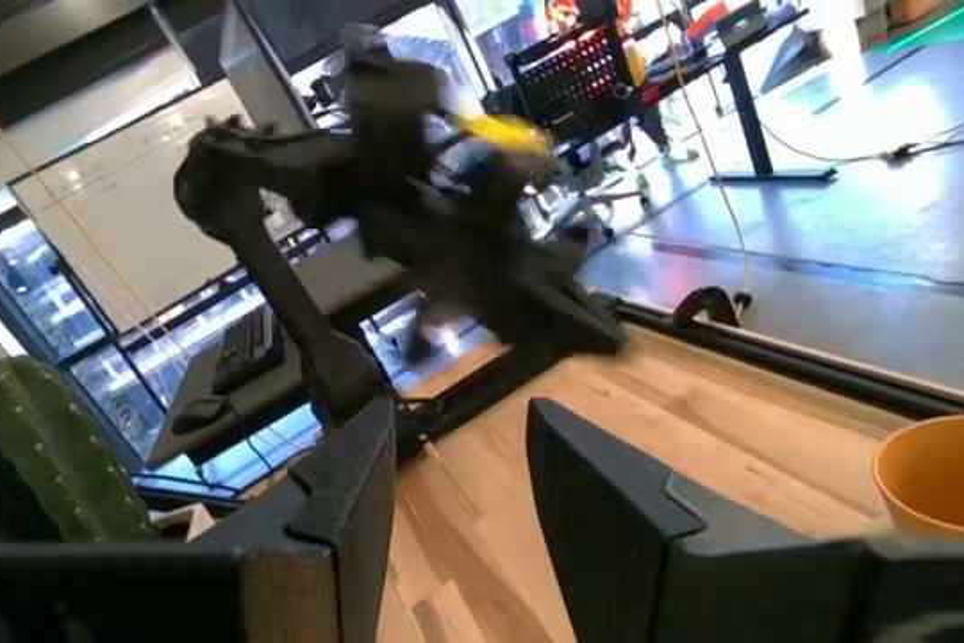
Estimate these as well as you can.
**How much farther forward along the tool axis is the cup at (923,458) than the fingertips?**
About 17.1 cm along the axis.

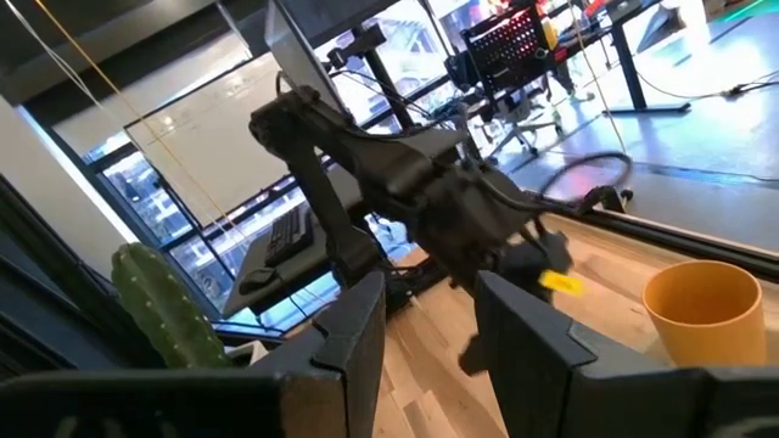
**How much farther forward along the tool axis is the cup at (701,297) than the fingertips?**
About 20.1 cm along the axis.

